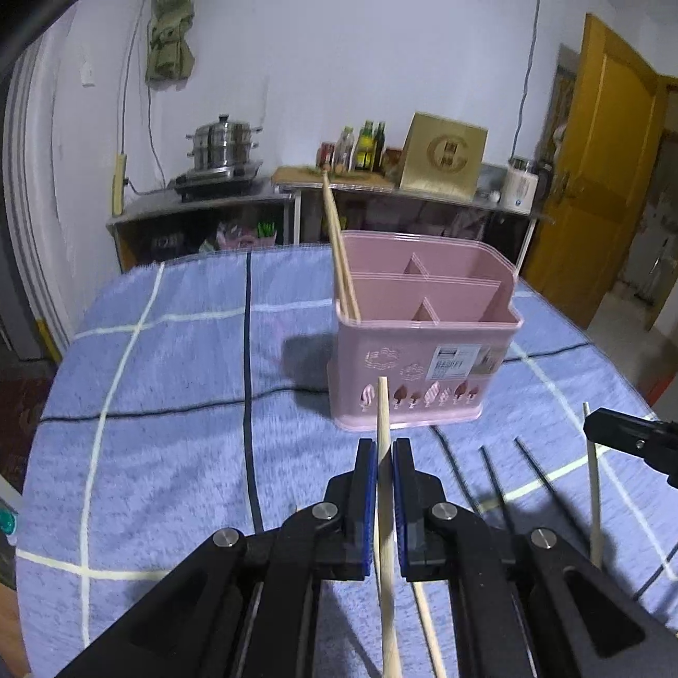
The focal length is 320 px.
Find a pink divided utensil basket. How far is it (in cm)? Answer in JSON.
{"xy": [437, 326], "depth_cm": 21.8}
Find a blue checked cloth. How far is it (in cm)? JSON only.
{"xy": [145, 457], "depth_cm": 20.7}
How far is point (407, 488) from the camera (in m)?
0.09
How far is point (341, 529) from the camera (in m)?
0.08
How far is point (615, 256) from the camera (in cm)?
158.6
